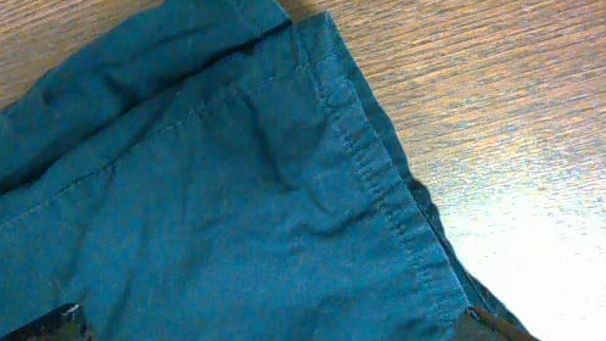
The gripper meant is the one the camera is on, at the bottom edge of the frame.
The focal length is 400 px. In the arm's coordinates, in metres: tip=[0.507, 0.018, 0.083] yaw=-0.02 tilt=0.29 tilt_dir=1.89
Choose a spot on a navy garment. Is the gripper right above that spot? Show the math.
Navy garment: at (185, 194)
Going straight down, the gripper lands at: (288, 234)
Gap right in the picture ≈ -0.045 m
Gap up in the picture ≈ 0.016 m
Picture right, in the arm's axes = (cos(yaw), sin(yaw)) = (cos(-0.02), sin(-0.02)) = (1.000, -0.020)
Picture up, in the arm's axes = (-sin(yaw), cos(yaw)) = (0.020, 1.000)
Move = gap right × picture right + gap up × picture up = -0.045 × (1.000, -0.020) + 0.016 × (0.020, 1.000) = (-0.045, 0.017) m
Target = tip + move = (0.507, 0.018) + (-0.045, 0.017) = (0.462, 0.035) m
Length of the move = √((-0.045)² + 0.017²) = 0.048 m
Lined up (within 0.02 m)? 0.048 ≥ 0.02, so no
